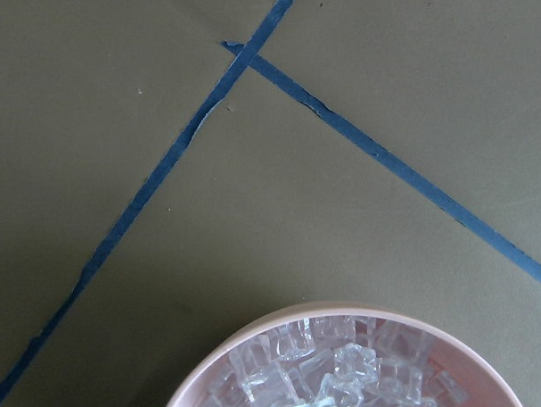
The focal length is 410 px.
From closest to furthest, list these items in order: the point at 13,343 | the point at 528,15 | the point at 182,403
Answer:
the point at 182,403
the point at 528,15
the point at 13,343

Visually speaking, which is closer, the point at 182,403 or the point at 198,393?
the point at 182,403

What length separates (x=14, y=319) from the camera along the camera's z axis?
30.4cm

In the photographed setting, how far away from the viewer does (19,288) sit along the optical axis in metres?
0.302

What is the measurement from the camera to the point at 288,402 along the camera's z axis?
244 millimetres

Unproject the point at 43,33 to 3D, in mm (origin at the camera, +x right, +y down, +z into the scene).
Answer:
(-161, -121, 290)

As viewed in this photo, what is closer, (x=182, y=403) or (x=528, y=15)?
(x=182, y=403)

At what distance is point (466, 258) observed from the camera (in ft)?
0.968

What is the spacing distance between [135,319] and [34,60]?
20.0 centimetres

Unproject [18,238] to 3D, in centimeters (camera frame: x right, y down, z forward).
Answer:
(-18.4, 2.6, 30.0)

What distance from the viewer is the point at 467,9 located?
284 millimetres

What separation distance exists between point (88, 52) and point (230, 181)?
0.136 meters

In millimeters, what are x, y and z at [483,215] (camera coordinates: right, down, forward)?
(151, 9, 293)

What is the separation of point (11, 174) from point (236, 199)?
0.541ft

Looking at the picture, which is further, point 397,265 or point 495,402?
point 397,265

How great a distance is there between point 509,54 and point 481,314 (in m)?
0.184

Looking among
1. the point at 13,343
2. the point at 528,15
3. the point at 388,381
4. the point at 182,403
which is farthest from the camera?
the point at 13,343

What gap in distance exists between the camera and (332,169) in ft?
0.960

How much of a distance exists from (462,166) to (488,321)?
0.114 m

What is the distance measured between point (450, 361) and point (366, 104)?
0.170 meters

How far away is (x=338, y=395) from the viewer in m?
0.244

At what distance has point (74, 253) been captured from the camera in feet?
0.984

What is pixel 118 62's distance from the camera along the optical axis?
0.291 metres
